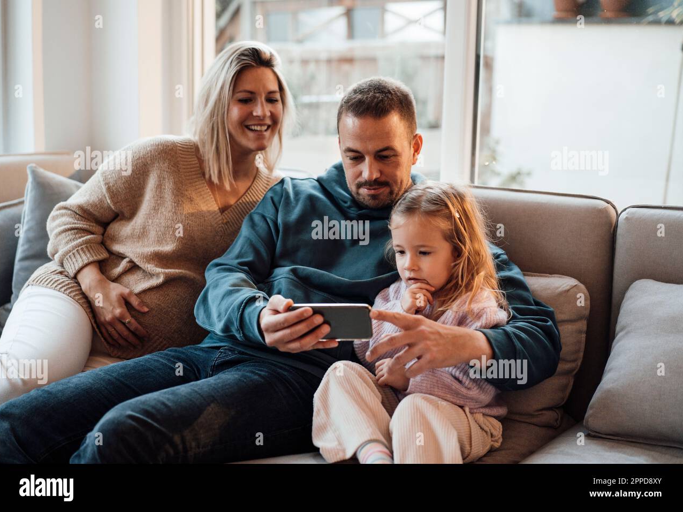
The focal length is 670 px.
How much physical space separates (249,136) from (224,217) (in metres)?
0.25

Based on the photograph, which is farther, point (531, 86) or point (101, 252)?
point (531, 86)

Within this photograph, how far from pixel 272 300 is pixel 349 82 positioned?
1.41 meters

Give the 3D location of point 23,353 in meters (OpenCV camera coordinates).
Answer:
(-0.78, 0.24, 1.64)

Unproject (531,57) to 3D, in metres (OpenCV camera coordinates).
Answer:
(0.65, -0.68, 2.27)

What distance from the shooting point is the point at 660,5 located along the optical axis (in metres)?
2.05

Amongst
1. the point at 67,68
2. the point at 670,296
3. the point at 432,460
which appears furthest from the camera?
the point at 67,68

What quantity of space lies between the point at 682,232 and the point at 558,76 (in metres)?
0.83

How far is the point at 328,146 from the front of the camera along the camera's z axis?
2.70m

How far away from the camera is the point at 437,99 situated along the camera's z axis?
8.10ft

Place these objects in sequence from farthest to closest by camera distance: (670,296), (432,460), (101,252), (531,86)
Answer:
(531,86), (101,252), (670,296), (432,460)

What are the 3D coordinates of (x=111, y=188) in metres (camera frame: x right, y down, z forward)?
(-0.67, -0.20, 1.93)

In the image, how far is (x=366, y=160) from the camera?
1665 millimetres

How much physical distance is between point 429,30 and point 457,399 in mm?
1516

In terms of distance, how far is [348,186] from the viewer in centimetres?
175

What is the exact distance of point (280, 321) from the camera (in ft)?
4.47

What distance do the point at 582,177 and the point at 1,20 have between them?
228cm

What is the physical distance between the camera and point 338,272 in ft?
5.58

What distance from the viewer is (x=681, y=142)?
2.07 metres

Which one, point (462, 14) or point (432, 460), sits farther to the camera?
point (462, 14)

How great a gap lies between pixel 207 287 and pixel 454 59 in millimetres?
1268

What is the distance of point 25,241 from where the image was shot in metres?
2.05
